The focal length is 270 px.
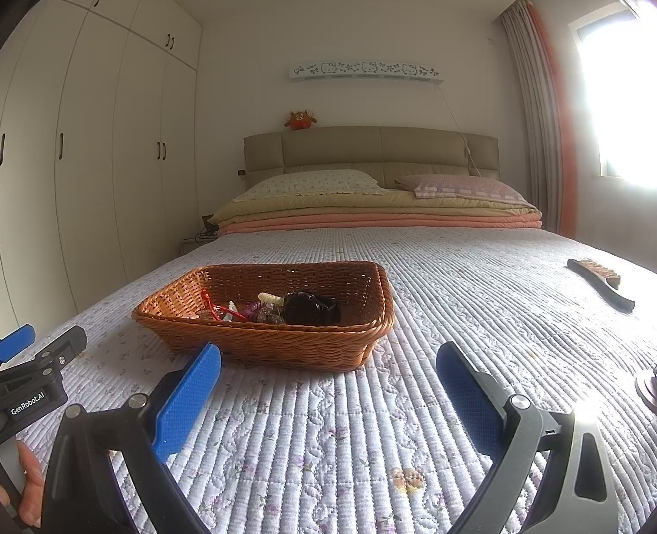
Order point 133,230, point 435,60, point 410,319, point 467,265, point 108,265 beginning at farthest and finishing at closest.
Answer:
point 435,60 → point 133,230 → point 108,265 → point 467,265 → point 410,319

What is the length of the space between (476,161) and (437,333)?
1.80m

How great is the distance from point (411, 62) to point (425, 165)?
905 mm

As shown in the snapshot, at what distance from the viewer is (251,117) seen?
5.750ft

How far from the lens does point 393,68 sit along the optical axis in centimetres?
153.2

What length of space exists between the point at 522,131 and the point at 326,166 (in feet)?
5.64

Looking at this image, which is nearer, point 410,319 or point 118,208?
point 410,319

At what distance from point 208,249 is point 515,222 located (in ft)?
4.65

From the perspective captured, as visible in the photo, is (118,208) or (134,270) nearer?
(118,208)

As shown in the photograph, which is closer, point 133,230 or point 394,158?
point 133,230

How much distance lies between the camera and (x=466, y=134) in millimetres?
1590

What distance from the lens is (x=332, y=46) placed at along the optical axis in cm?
155.3

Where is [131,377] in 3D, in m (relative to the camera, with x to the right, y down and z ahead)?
(-0.217, 0.119, 0.216)

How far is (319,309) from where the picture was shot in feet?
0.88

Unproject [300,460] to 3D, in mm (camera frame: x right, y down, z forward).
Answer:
(-20, 130, 145)

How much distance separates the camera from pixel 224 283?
392mm

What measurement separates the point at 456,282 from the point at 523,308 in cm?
14.4

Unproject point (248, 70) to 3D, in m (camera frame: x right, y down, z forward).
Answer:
(-0.634, -1.559, 1.640)

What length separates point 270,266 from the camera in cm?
38.2

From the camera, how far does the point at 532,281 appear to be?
42.2cm

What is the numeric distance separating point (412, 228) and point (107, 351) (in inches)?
44.17

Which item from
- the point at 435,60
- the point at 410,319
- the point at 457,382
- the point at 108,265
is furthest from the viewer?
the point at 435,60

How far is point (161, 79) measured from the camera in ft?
4.04
